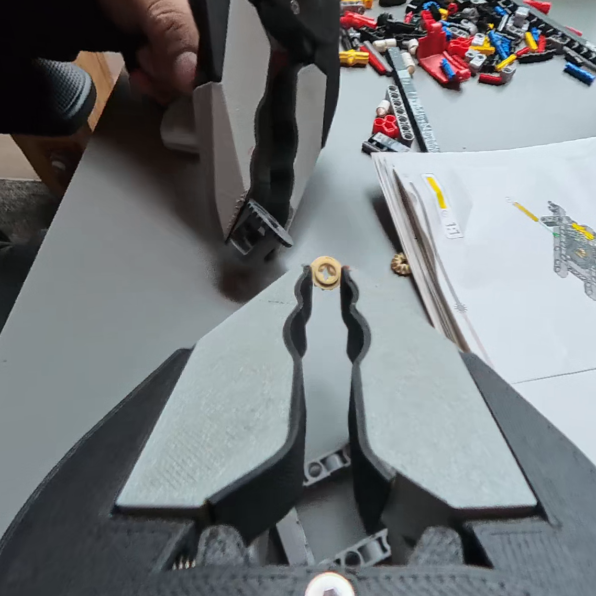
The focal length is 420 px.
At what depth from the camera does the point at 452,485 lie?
2.54 inches

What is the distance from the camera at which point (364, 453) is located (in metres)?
0.070

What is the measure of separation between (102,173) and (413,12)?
10.91 inches

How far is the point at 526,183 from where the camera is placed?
0.247 metres

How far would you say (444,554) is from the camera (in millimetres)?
55

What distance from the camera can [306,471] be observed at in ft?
0.520

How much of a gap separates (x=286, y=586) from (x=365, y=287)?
0.267ft

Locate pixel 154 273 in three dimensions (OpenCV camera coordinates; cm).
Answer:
(-7.0, -1.1, 21.7)

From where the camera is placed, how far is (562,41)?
0.323m

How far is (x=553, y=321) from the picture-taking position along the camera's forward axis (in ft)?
0.640

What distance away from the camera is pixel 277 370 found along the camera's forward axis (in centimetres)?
9.0

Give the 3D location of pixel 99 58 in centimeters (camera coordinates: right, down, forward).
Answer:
(-39.0, -47.6, 89.9)

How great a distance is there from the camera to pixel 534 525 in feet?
0.192

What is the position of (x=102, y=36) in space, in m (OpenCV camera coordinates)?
(-0.116, -0.157, 0.272)
